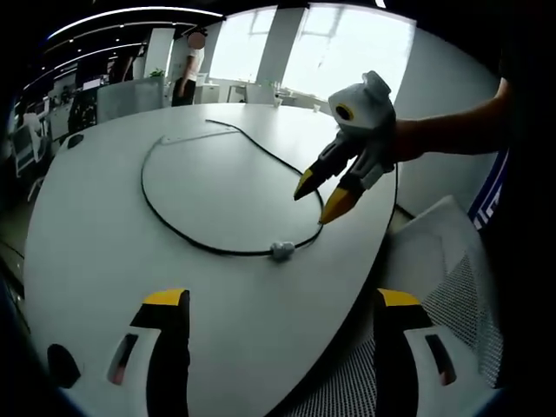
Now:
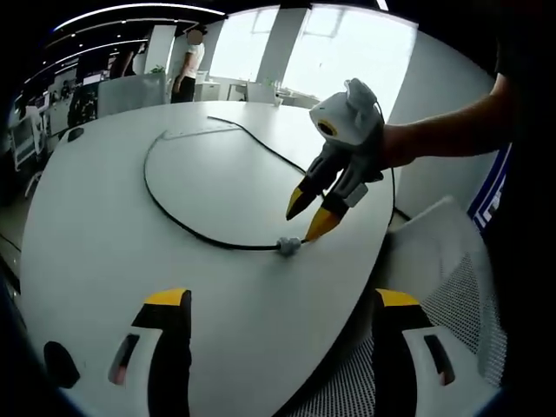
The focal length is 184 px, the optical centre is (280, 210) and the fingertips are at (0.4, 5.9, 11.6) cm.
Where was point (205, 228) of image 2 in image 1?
[199, 234]
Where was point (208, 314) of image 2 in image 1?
[206, 317]
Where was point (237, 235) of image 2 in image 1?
[231, 241]
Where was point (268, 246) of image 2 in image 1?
[261, 251]
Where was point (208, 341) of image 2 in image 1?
[206, 344]
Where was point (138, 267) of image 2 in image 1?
[136, 271]
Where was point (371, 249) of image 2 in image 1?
[370, 248]
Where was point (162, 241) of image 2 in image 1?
[159, 247]
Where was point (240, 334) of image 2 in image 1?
[234, 337]
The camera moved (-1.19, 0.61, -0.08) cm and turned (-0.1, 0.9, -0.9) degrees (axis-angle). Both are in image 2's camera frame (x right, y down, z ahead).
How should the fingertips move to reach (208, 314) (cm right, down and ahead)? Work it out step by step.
Same point in image 1: (206, 317)
Lens distortion: too large to triangulate
Estimated depth ≈ 15.6 cm
Right of the camera ≈ -7.3 cm
Down from the camera ≈ 10.6 cm
From the fingertips = (right, down, depth) - fingertips = (-7.3, 10.6, 15.6) - (0.4, 5.9, 11.6) = (-7.7, 4.7, 4.0) cm
Is that point where the fingertips would close? no
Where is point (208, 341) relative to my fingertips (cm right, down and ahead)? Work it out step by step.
Same point in image 1: (206, 344)
Lens distortion: too large to triangulate
Estimated depth ≈ 13.3 cm
Right of the camera ≈ -6.9 cm
Down from the camera ≈ 12.6 cm
From the fingertips = (right, down, depth) - fingertips = (-6.9, 12.6, 13.3) - (0.4, 5.9, 11.6) = (-7.3, 6.7, 1.7) cm
Is that point where the fingertips would close? no
